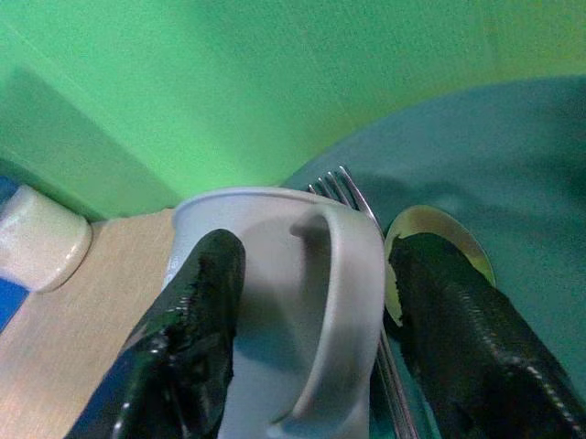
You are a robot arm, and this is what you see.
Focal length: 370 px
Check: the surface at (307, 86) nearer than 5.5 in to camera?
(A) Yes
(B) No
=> (B) No
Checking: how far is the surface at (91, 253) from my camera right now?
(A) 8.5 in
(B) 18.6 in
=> (B) 18.6 in
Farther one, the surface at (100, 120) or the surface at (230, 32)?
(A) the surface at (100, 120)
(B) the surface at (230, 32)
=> (A) the surface at (100, 120)
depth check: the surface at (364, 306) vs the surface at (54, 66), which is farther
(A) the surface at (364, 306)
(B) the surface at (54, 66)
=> (B) the surface at (54, 66)
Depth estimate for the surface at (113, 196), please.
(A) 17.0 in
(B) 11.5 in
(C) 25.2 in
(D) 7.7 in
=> (A) 17.0 in
